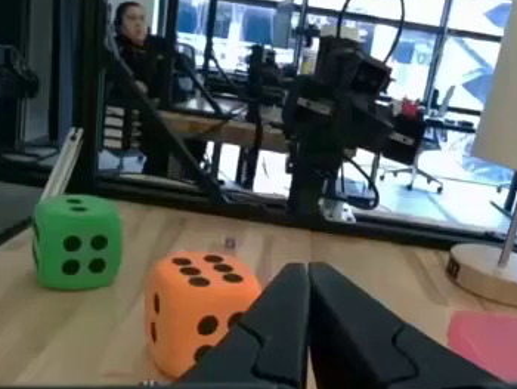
A hand sweeping in sideways from the left side of the frame would come level with which one first, the orange-red die near (203, 290) or the bright green die near (77, 227)?
the bright green die
Pick the item nearer the photo's left edge: the bright green die near (77, 227) or the orange-red die near (203, 290)?
the bright green die
Which of the orange-red die near (203, 290) or the bright green die near (77, 227) would a wiper moving upward from the image's bottom border reach sooner?
the orange-red die
